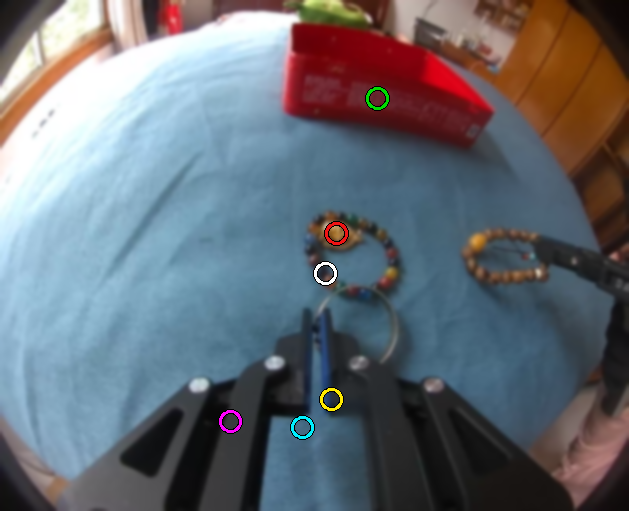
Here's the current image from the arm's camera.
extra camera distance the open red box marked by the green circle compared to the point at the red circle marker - 35 mm.
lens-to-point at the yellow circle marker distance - 66 mm.
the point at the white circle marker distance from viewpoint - 147 mm.
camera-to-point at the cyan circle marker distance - 109 mm.
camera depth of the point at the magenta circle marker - 51 mm.
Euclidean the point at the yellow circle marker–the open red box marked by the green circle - 242 mm.
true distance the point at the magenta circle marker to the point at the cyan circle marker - 77 mm.
